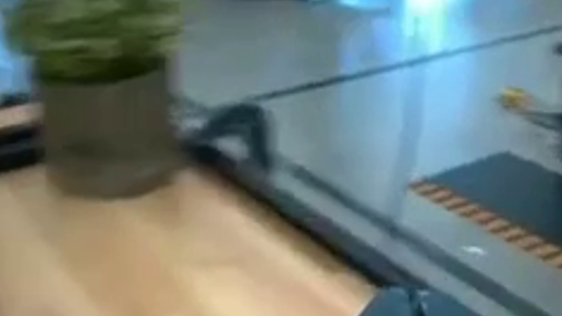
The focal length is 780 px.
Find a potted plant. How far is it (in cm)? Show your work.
Position in the image: (94, 22)
Endpoints: (31, 63), (167, 65)
Size in the image = √((167 - 31)² + (65 - 63)²) = 136 px
True size ≈ 11.7 cm
Distance from the camera = focal length · true size / size in the image = 780 · 11.7 / 136 = 67.1 cm
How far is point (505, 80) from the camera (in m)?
3.838
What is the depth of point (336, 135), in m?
3.209
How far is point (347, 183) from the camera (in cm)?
280.4
